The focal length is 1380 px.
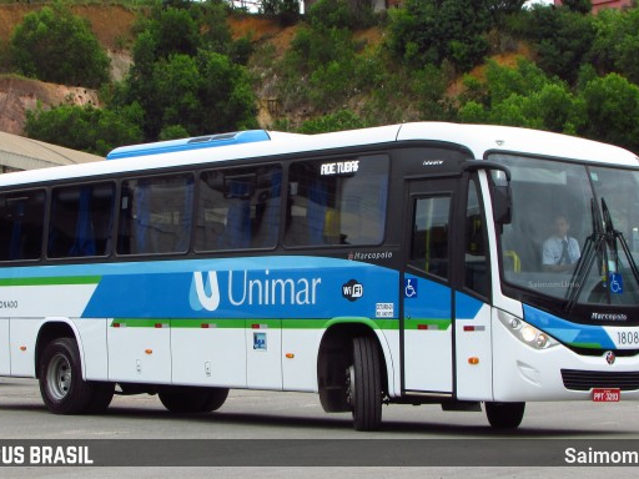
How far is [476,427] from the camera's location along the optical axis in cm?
1571

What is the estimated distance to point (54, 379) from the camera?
732 inches

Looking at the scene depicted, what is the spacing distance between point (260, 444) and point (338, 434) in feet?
4.01

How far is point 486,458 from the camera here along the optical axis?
1165 centimetres

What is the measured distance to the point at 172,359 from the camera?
16777 millimetres

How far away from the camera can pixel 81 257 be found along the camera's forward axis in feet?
59.8

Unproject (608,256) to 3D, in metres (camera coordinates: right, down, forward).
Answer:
(2.87, 0.17, 13.78)

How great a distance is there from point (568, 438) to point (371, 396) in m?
2.03

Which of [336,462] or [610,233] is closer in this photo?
[336,462]

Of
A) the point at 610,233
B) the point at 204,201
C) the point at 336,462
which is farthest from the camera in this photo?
the point at 204,201

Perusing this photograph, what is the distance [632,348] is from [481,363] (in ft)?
5.16

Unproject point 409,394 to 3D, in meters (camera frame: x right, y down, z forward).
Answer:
(0.92, 1.57, 14.03)

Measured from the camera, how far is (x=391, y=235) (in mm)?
14213

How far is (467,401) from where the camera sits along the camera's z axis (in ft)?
44.8

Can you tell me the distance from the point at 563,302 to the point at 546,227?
2.52 feet

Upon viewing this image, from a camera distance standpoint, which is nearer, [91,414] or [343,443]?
[343,443]

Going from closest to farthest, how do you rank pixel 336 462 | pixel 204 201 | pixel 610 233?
pixel 336 462 < pixel 610 233 < pixel 204 201

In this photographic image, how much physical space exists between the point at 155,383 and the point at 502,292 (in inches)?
220

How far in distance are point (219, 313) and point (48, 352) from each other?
348 centimetres

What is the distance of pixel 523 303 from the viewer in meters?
13.2

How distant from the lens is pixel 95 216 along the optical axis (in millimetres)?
18201

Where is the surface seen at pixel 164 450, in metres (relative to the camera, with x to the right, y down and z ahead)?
(-1.45, 1.97, 12.91)

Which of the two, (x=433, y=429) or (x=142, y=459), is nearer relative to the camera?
(x=142, y=459)
